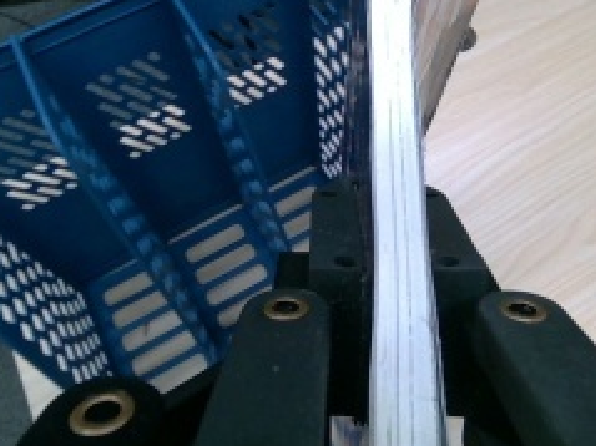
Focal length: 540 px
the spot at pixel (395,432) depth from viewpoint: 0.06 m.
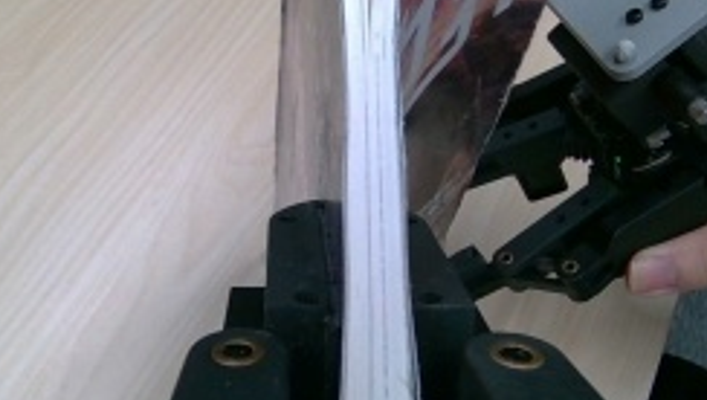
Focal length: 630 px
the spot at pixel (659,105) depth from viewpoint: 0.22 m.
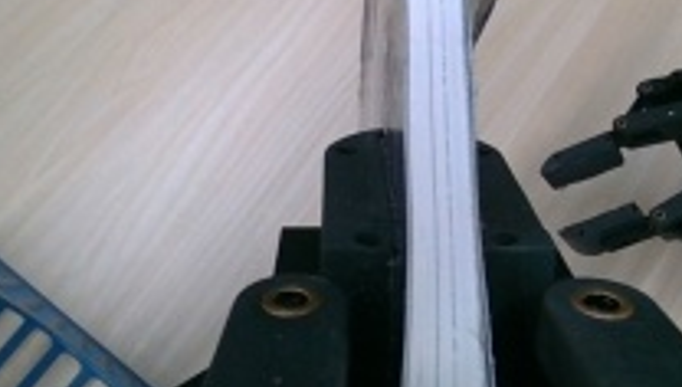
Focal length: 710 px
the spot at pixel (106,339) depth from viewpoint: 0.43 m.
